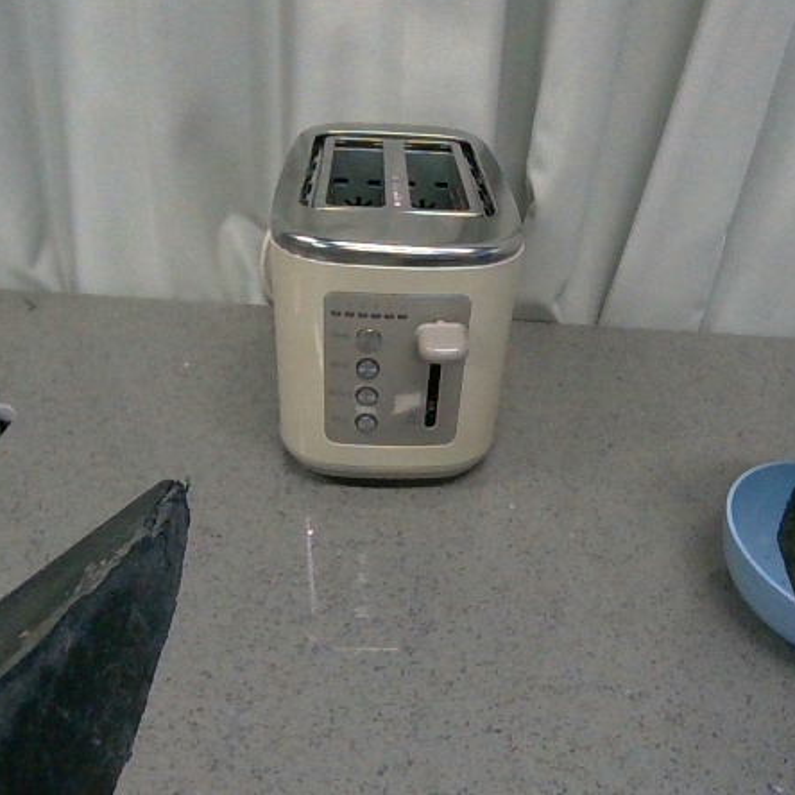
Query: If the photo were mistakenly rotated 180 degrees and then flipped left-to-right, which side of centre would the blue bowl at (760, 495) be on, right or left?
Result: right
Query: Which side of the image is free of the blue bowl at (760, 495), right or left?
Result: left
